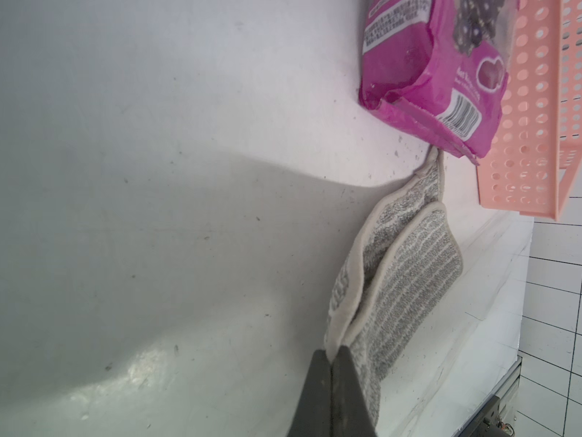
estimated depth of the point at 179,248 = 117 millimeters
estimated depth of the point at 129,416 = 113 millimeters
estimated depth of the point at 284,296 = 151 millimeters
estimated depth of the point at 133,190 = 106 millimeters
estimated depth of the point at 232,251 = 131 millimeters
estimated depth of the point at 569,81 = 320 millimeters
